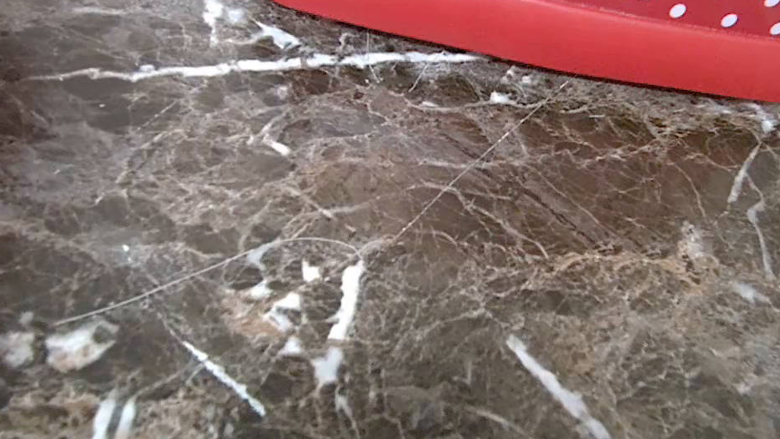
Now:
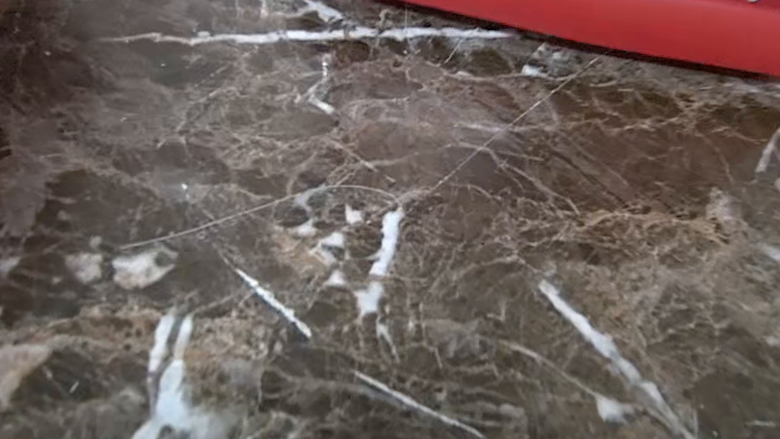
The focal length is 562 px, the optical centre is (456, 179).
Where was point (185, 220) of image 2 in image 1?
[127, 288]
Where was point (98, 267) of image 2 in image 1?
[30, 348]
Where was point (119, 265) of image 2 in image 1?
[53, 345]
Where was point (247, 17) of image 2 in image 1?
[195, 46]
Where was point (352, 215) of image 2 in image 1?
[309, 272]
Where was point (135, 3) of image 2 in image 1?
[70, 34]
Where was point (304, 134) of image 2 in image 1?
[257, 181]
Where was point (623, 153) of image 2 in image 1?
[594, 188]
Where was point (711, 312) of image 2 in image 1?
[681, 360]
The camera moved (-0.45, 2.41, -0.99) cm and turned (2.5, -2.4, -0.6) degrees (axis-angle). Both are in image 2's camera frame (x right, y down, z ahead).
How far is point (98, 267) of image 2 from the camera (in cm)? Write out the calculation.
Match in image 1: (30, 348)
Lens distortion: small, but non-square pixels can throw off triangulation
Estimated depth: about 16.4 cm
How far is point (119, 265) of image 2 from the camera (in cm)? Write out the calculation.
Match in image 1: (53, 345)
Lens distortion: small, but non-square pixels can throw off triangulation
Estimated depth: about 16.6 cm
